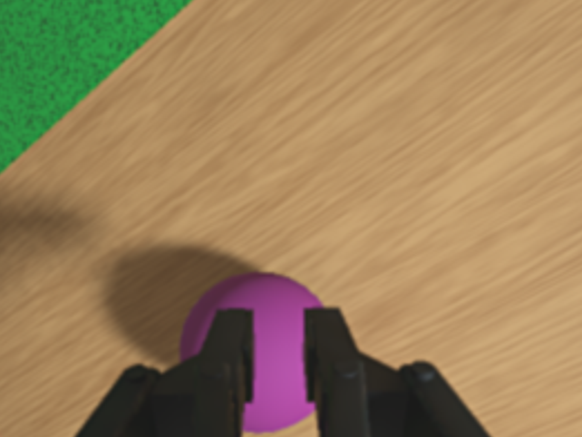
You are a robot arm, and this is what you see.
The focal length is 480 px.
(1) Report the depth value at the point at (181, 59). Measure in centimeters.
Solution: The camera is 27.2 cm from the point at (181, 59).
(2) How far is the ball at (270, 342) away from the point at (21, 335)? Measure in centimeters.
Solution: 20.2 cm
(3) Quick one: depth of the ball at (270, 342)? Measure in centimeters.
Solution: I'd say 18.1 cm.
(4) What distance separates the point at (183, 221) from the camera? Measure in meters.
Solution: Close to 0.268 m.
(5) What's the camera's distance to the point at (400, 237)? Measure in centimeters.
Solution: The camera is 23.6 cm from the point at (400, 237).
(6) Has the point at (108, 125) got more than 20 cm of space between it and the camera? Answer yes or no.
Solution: Yes
